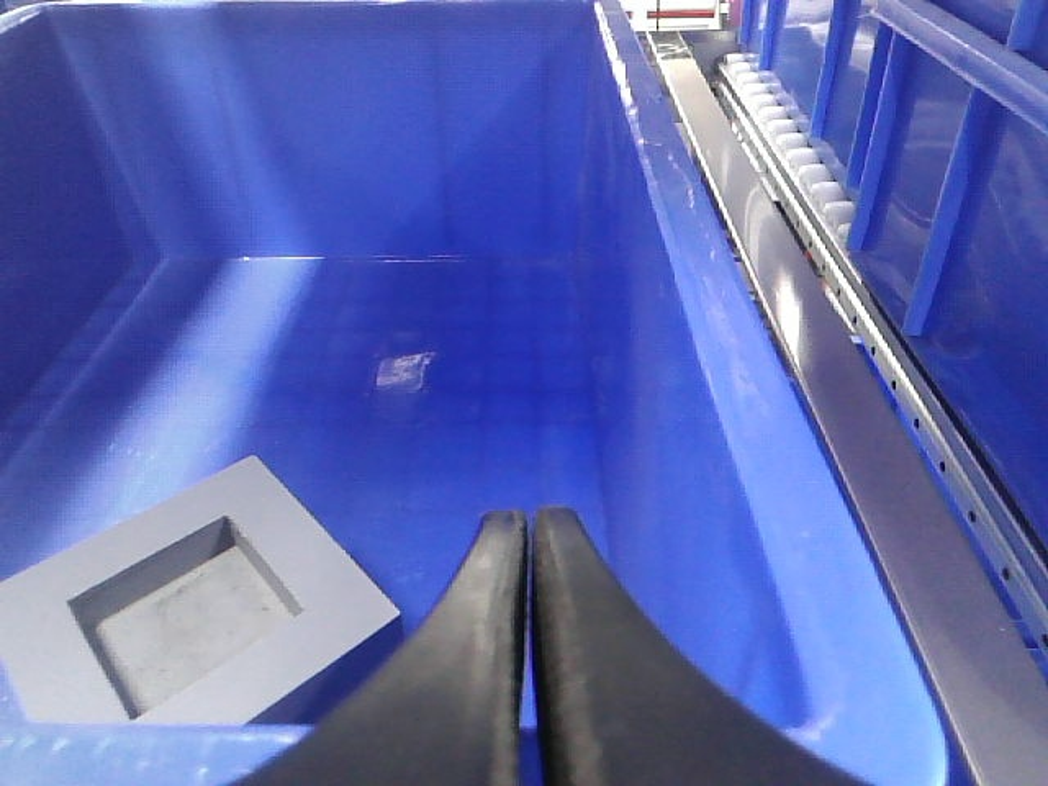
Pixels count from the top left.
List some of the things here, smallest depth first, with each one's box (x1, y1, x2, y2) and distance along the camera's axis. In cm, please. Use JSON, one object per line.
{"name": "gray square block", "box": [0, 457, 400, 724], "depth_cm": 26.6}
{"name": "blue plastic bin", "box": [740, 0, 1048, 557], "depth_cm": 45.8}
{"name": "blue plastic bin", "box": [0, 0, 948, 786], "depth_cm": 57.0}

